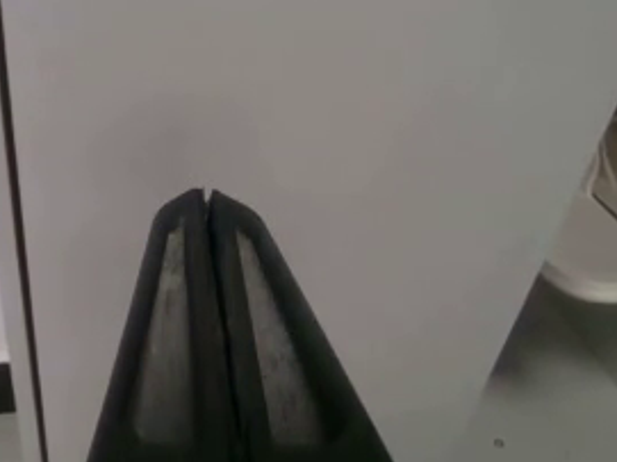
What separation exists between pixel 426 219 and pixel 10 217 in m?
0.193

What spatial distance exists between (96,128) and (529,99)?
18.5 cm

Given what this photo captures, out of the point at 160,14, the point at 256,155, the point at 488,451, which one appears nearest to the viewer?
the point at 160,14

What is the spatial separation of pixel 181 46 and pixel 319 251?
12.8 cm

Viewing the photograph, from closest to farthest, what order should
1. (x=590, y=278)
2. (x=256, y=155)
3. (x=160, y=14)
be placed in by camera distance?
(x=160, y=14), (x=256, y=155), (x=590, y=278)

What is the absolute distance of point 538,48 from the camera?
32.9 centimetres

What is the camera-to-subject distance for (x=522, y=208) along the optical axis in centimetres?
38.6

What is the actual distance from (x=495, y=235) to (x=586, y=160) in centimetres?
5.2

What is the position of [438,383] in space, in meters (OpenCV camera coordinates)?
(0.073, 0.090, 0.461)

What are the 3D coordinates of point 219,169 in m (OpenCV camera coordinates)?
(-0.038, -0.025, 0.309)

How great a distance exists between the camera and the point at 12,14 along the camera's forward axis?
0.780 feet

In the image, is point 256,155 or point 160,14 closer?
point 160,14

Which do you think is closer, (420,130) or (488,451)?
(420,130)

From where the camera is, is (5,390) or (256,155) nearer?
(256,155)

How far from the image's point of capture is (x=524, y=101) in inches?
13.53

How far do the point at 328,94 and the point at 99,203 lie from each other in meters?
0.102

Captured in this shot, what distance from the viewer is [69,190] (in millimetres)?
288

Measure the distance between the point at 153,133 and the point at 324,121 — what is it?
0.071 meters

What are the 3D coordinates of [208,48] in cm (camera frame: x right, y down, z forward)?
(-3.8, -6.7, 27.4)

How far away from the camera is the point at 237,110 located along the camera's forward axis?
0.295 metres

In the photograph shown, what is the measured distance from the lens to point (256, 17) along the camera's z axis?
27.4 centimetres

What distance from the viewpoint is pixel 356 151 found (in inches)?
12.96

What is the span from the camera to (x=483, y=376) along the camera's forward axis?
0.469 m
